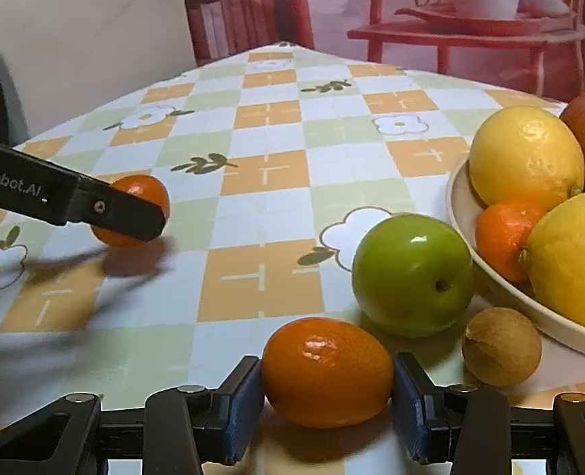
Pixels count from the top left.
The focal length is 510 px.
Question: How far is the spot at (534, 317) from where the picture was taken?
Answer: It's 15.9 cm away.

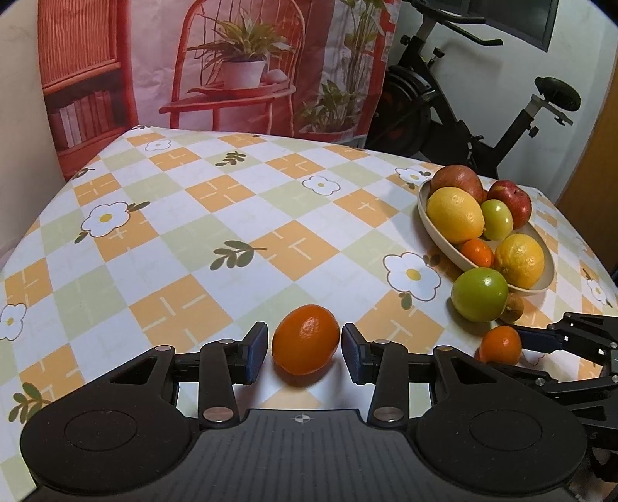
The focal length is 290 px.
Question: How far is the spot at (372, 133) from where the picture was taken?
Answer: It's 133.3 cm away.

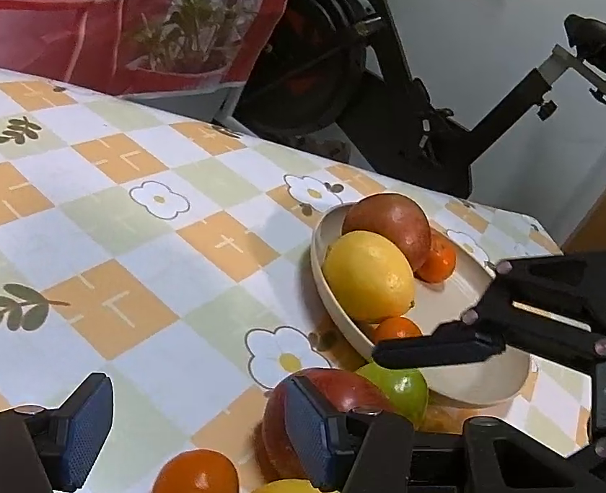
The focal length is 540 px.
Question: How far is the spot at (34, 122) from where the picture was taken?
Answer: It's 37.3 cm away.

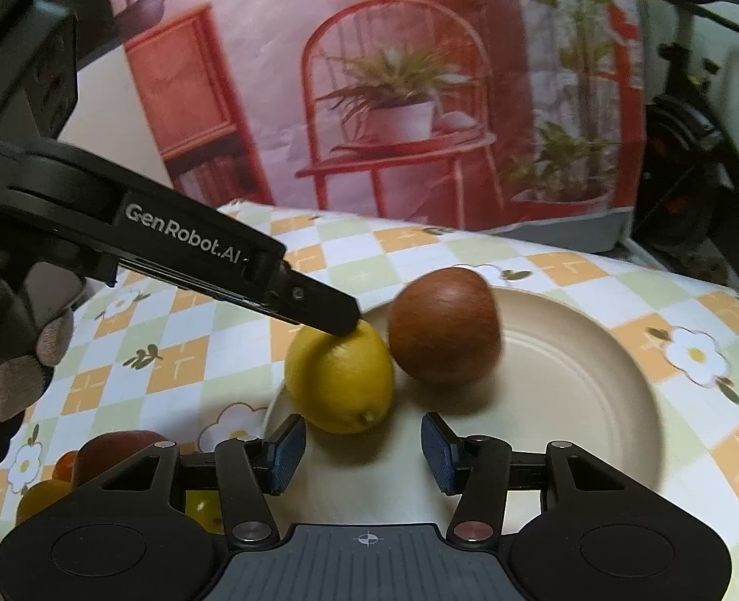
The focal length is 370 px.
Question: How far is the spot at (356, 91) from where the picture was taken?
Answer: It's 69.6 cm away.

